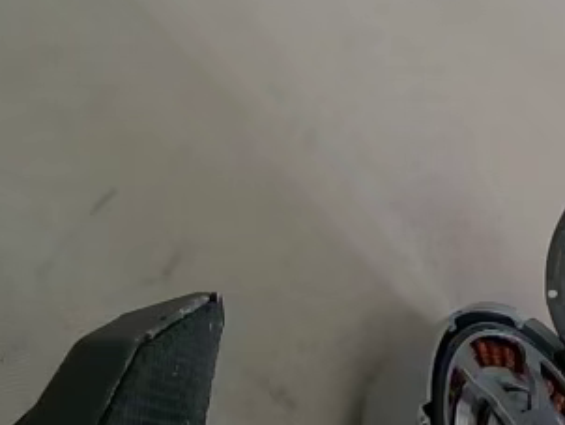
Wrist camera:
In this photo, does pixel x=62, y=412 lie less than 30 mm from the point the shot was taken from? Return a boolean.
False
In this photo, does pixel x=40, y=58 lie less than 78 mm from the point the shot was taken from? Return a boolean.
False
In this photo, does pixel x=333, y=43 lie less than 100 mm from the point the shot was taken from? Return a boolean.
False
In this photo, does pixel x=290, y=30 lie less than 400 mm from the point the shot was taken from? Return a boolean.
True
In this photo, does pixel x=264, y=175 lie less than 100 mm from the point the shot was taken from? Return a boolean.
False
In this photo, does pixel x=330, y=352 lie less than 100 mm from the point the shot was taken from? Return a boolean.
False
